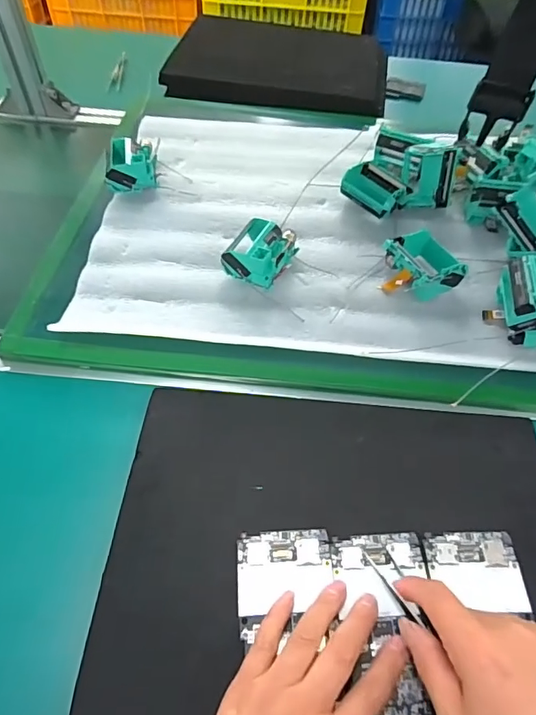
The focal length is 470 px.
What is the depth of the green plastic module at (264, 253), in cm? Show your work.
Edges: (278, 224), (233, 277)
Physical span ≈ 7.3 cm
Span in pixels = sqrt((278 - 233)^2 + (277 - 224)^2) = 70 px
Depth = focal length * physical span / span in pixels = 470 * 7.3 / 70 = 49.0 cm
